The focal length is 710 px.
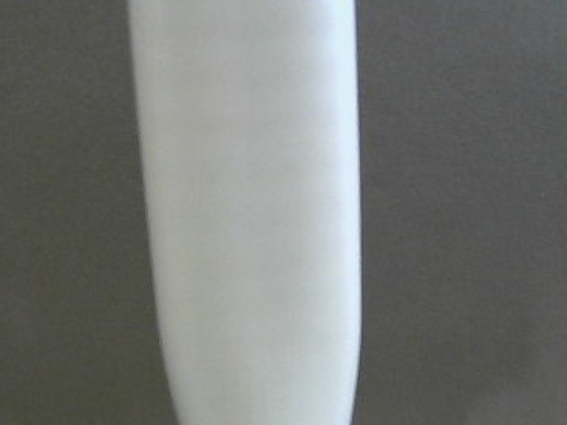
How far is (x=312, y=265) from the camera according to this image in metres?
0.167

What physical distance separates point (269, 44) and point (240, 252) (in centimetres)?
4.8

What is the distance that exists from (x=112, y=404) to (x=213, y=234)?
5.9 centimetres

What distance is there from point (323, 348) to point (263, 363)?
15 millimetres

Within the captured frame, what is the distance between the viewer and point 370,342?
18.7 cm

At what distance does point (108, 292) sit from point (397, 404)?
0.269ft

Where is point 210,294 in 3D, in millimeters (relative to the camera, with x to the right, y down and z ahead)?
(-17, 19, 165)

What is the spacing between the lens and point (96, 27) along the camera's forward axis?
17.5 centimetres

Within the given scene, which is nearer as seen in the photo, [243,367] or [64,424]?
[243,367]

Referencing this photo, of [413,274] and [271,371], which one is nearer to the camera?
[271,371]

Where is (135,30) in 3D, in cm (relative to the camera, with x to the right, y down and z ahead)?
(-3.5, -4.3, 17.2)

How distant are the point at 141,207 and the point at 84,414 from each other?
0.058m

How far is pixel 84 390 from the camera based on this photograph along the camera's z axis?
18.6cm

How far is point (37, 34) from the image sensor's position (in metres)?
0.175

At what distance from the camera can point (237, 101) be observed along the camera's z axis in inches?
6.41

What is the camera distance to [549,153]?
0.600ft

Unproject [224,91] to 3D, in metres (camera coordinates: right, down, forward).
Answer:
(-0.013, -0.027, 0.163)

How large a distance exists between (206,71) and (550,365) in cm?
11.8

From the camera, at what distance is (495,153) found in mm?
182

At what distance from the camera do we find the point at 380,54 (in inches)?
7.02

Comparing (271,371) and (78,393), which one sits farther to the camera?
(78,393)
